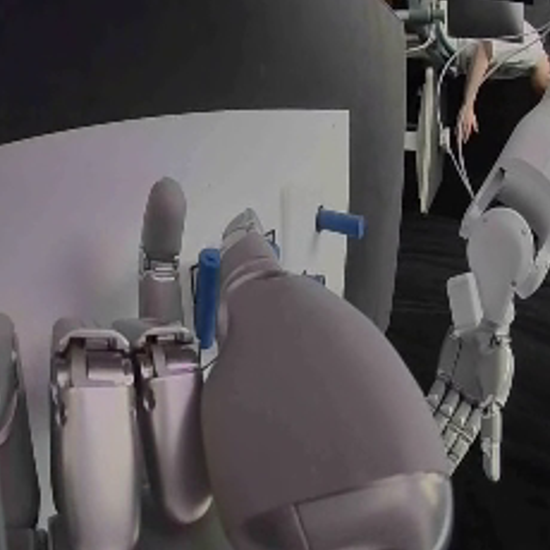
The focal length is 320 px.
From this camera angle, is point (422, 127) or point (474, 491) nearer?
point (474, 491)

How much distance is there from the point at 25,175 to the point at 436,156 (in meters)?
2.000

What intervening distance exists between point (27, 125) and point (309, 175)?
0.235m

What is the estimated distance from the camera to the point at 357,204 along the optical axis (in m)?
0.443

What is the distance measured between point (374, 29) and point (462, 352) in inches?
15.38

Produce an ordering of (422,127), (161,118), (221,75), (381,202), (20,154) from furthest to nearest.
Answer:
(422,127) > (381,202) > (221,75) > (161,118) > (20,154)

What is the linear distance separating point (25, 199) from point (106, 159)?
0.134 ft

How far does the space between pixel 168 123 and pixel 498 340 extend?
0.391 meters

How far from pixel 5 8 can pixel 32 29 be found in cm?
1.3

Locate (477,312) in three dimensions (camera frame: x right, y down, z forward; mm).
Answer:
(225, 31, 325)

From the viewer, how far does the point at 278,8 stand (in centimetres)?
23.0

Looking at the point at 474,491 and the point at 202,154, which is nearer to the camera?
the point at 202,154

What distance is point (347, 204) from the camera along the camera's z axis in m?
0.390

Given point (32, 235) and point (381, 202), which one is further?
point (381, 202)

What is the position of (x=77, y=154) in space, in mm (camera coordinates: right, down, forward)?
(-82, -42, 115)

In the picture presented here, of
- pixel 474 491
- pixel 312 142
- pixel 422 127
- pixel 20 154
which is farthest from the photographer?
pixel 422 127

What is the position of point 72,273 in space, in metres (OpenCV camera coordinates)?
(-0.086, -0.001, 0.120)

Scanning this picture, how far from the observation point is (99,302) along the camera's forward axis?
0.437 ft

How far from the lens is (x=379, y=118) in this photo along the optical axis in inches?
19.38

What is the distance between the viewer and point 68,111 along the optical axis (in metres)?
0.109

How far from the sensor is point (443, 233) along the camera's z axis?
232.0 cm

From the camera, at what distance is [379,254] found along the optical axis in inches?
23.57

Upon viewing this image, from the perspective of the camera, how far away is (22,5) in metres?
0.082
